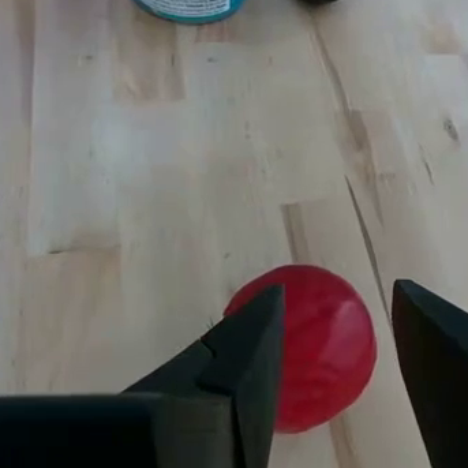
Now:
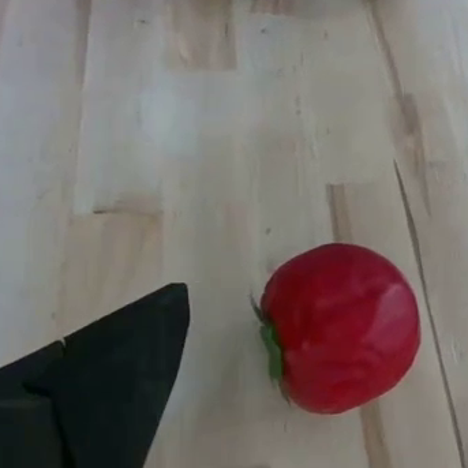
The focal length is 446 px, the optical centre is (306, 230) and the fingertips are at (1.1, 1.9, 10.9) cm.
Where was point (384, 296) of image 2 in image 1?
[337, 314]
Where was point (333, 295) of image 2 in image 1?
[288, 317]
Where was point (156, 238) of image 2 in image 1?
[113, 272]
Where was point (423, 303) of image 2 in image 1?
[383, 314]
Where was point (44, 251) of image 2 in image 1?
[0, 297]
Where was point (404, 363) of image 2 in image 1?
[362, 378]
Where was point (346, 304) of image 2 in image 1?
[300, 325]
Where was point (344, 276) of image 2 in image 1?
[298, 297]
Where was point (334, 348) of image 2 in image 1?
[292, 369]
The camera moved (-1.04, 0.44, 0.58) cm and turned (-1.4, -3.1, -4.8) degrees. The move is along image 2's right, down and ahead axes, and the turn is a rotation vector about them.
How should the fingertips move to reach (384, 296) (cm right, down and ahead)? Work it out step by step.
Same point in image 1: (337, 314)
Lens distortion: small
With the camera's turn undone = (337, 314) rotated by (1.4, 3.1, 4.8) degrees = (354, 306)
Parallax in x = 354 - 384 = -30 px
Pixels from centre = 354 - 306 = 48 px
Depth = (focal length × move right - pixels from centre × move ahead) / parallax = (446 × (-1.04) - 48 × 0.58) / (-30) = (-463.84 - 27.84) / (-30) = -491.68 / (-30) = 16.4 cm
Right of the camera = (x - centre x) × depth / focal length = (384 - 306) × 16.4 / 446 = 2.9 cm
Down from the camera = (y - centre y) × depth / focal length = (296 - 230) × 16.4 / 446 = 2.4 cm
Offset = (right, down, depth) - fingertips = (2.9, 2.4, 16.4) - (1.1, 1.9, 10.9) = (1.8, 0.5, 5.5) cm
Between the fingers? no
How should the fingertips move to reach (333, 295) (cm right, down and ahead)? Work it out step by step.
Same point in image 1: (288, 317)
Lens distortion: small
With the camera's turn undone = (288, 317) rotated by (1.4, 3.1, 4.8) degrees = (305, 305)
Parallax in x = 305 - 333 = -28 px
Pixels from centre = 305 - 306 = -1 px
Depth = (focal length × move right - pixels from centre × move ahead) / parallax = (446 × (-1.04) - (-1) × 0.58) / (-28) = (-463.84 - (-0.58)) / (-28) = -463.26 / (-28) = 16.5 cm
Right of the camera = (x - centre x) × depth / focal length = (333 - 306) × 16.5 / 446 = 1.0 cm
Down from the camera = (y - centre y) × depth / focal length = (295 - 230) × 16.5 / 446 = 2.4 cm
Offset = (right, down, depth) - fingertips = (1.0, 2.4, 16.5) - (1.1, 1.9, 10.9) = (-0.1, 0.5, 5.6) cm
Between the fingers? no
